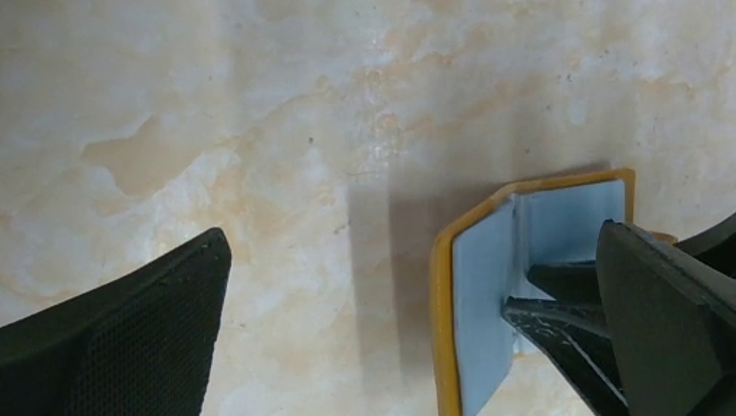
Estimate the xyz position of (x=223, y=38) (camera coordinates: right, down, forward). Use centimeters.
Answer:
(-5.8, -6.9, 25.4)

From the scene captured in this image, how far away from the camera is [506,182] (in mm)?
323

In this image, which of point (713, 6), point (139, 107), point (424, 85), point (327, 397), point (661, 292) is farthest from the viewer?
point (713, 6)

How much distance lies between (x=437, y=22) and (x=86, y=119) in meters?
0.154

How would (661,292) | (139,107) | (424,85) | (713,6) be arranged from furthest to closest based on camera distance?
(713,6) > (424,85) > (139,107) > (661,292)

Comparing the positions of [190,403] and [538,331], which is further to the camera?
[538,331]

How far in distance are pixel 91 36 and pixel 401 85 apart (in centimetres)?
12.8

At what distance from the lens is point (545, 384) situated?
37.3cm

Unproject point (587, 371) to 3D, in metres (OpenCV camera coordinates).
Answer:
(0.105, 0.078, 0.296)

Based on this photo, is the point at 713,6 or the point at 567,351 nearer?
the point at 567,351

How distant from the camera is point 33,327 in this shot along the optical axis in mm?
93

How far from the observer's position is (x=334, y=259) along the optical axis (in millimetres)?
299

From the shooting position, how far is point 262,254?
0.935 ft

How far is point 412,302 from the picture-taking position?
32.1 cm

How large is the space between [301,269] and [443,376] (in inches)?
3.16

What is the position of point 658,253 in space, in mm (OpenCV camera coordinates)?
(60, 9, 125)

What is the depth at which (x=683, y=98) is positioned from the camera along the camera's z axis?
354mm

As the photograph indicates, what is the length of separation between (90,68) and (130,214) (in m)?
0.059

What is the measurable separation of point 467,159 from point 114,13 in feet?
0.557

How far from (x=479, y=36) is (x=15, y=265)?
219mm

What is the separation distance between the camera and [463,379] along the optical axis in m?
0.291

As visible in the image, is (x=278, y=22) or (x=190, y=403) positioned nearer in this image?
(x=190, y=403)

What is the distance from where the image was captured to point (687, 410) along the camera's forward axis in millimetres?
100
